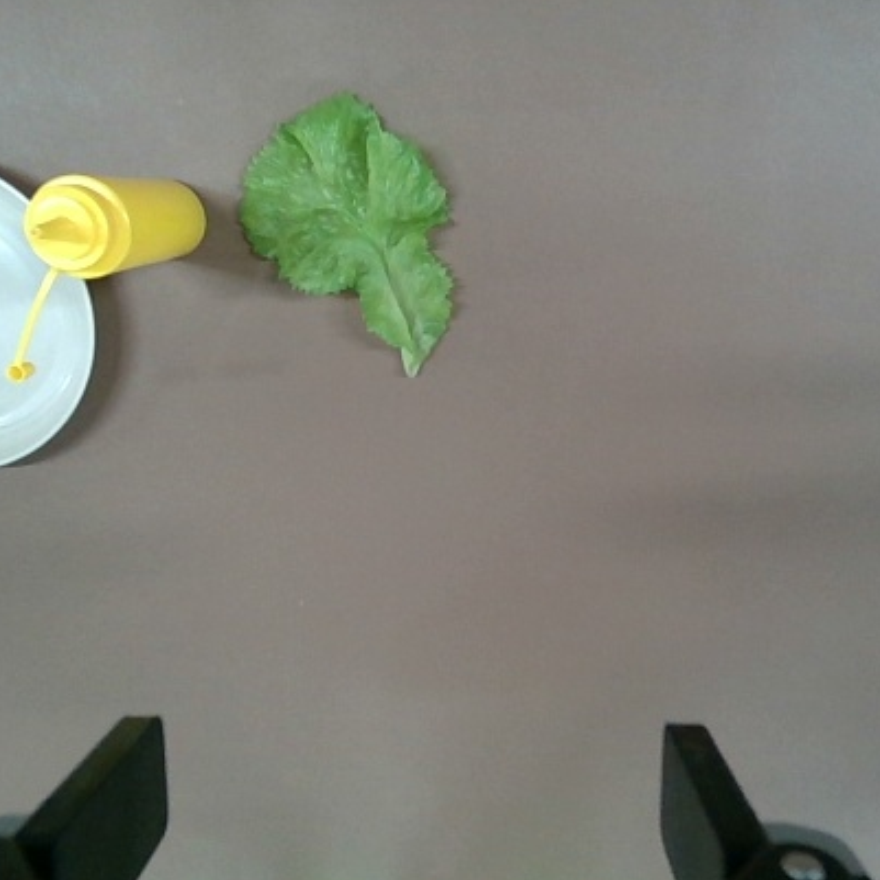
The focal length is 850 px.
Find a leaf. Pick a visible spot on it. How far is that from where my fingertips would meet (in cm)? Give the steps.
Where the fingertips would meet: at (421, 743), depth ~ 16.4 cm
Leaf: at (343, 198), depth ~ 51.4 cm
Forward = object depth - fingertip depth = 51.4 - 16.4 = 35.0 cm
Right of the fingertips ~ -7.0 cm
Down from the fingertips ~ -20.2 cm
Total distance = sqrt(forward**2 + right**2 + down**2) = sqrt(35.0**2 + (-7.0)**2 + (-20.2)**2) = 41.0 cm
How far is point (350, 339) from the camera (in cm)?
54.9
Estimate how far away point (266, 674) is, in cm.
61.4
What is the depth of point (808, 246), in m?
0.536
